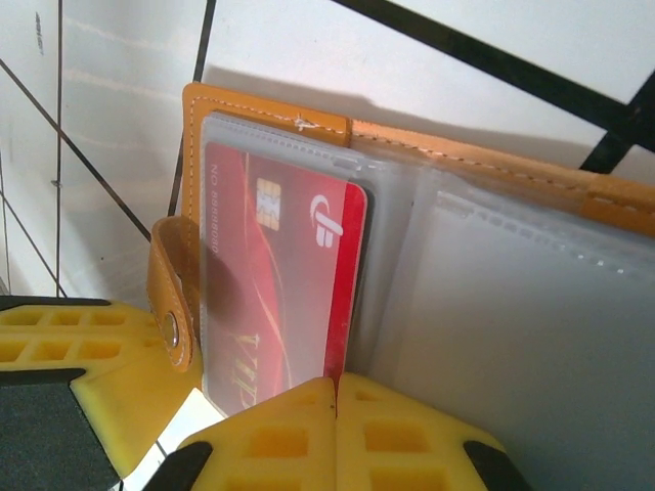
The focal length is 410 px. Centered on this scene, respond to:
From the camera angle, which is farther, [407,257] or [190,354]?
[190,354]

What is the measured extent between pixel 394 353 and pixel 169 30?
0.370 feet

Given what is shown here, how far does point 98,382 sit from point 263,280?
5.3cm

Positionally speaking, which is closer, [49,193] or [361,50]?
[361,50]

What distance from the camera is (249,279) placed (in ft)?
0.340

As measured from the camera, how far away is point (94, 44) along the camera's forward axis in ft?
0.500

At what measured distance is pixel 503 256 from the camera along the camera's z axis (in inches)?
2.51

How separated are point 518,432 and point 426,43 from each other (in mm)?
70

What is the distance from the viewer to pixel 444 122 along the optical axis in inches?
2.86

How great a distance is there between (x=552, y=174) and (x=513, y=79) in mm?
16

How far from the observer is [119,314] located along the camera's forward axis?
0.138 metres

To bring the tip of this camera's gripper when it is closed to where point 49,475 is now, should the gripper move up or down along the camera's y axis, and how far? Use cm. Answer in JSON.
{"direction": "down", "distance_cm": 2.5}

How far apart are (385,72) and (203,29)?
0.061 metres

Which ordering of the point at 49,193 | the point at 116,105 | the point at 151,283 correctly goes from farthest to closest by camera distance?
1. the point at 49,193
2. the point at 116,105
3. the point at 151,283

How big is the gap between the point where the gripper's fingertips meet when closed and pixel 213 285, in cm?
4.8

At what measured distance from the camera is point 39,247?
25.6cm

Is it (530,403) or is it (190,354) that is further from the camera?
(190,354)

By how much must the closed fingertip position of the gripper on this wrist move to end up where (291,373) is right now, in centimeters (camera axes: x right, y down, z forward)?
(-1.1, -0.4, 0.7)

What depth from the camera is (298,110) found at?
8.8 cm

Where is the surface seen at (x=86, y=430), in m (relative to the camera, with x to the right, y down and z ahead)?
(-0.064, 0.048, 0.106)

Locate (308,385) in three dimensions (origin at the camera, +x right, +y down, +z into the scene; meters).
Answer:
(-0.004, 0.028, 0.084)

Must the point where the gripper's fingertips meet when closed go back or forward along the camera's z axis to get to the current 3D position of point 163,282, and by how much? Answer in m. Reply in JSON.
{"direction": "forward", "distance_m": 0.022}

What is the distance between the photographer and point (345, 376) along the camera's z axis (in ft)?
0.284

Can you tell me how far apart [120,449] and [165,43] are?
0.393 feet

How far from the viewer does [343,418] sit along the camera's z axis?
70 mm

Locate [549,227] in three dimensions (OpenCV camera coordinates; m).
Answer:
(0.033, -0.003, 0.059)

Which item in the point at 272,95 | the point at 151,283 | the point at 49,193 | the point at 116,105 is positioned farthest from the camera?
the point at 49,193
